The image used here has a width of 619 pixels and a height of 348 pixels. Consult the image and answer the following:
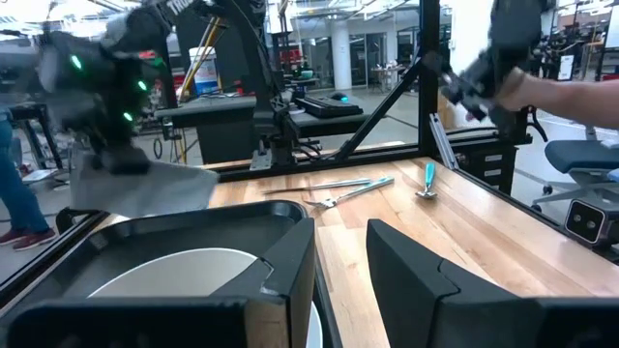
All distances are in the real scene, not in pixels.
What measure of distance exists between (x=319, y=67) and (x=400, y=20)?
4.118 ft

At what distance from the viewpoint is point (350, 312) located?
13.21 inches

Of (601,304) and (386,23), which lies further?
(386,23)

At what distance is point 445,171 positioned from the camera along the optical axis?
67.0 cm

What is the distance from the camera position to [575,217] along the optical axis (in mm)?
437

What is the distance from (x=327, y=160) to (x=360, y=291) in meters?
0.43

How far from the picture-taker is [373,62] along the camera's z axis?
438.1 centimetres

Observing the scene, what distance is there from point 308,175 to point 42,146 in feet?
12.72

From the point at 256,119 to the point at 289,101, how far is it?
8.9 cm

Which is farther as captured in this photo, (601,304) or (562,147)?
(562,147)

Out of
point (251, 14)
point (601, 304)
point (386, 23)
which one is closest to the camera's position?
point (601, 304)

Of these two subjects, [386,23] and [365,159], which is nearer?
[365,159]

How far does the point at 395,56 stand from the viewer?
438.7cm

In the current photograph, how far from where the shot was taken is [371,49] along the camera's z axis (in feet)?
14.23

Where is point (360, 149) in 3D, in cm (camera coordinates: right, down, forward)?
(12.4, -7.3, 81.2)

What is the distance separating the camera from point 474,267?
15.14 inches

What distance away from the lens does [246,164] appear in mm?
796

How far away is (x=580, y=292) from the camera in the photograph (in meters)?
0.33

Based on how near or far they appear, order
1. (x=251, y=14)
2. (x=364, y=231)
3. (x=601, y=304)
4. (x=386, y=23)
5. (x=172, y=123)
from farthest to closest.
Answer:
(x=386, y=23) → (x=172, y=123) → (x=251, y=14) → (x=364, y=231) → (x=601, y=304)

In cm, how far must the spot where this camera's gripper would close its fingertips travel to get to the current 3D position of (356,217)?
42.1

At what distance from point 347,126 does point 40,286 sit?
2.835ft

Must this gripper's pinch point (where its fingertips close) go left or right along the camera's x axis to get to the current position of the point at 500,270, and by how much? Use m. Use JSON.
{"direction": "right", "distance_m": 0.218}

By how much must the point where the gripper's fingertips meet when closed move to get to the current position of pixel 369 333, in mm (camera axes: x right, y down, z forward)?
(47, 134, 197)

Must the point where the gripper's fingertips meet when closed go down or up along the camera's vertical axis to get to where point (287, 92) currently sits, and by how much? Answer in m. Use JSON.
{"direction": "up", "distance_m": 0.218}

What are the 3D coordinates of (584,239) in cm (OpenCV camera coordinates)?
(36.8, 8.4, 41.9)

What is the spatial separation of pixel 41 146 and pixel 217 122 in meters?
3.44

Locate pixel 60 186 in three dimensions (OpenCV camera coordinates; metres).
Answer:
(-2.586, 0.088, 3.180)
